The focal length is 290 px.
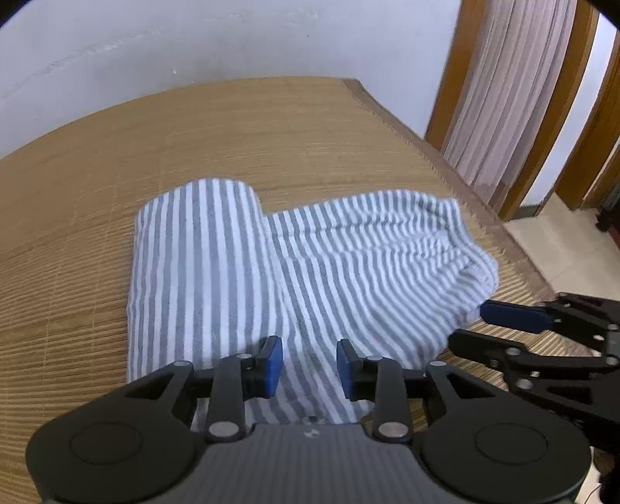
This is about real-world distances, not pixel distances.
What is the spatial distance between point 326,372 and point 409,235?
0.171 m

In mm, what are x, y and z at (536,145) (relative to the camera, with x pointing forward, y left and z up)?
(1155, -1279, 711)

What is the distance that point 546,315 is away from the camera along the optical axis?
16.0cm

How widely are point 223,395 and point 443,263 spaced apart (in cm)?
25.0

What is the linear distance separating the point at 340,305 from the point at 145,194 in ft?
0.885

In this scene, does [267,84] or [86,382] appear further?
[267,84]

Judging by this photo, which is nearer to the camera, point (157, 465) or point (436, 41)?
point (157, 465)

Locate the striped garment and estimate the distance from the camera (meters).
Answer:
(310, 271), 0.244 meters

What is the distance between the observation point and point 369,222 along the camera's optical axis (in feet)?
0.930

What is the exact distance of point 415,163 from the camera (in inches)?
15.67

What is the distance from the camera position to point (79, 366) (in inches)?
7.04

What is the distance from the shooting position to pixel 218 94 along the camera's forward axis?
49.4 centimetres

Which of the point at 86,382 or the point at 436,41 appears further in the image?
the point at 436,41

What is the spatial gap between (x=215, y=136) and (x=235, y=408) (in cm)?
42.0

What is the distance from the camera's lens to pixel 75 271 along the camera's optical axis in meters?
0.236

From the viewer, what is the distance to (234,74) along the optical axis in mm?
558

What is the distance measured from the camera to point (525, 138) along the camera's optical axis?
1123 mm

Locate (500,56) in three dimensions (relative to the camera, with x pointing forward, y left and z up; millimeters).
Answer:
(724, -757, 859)
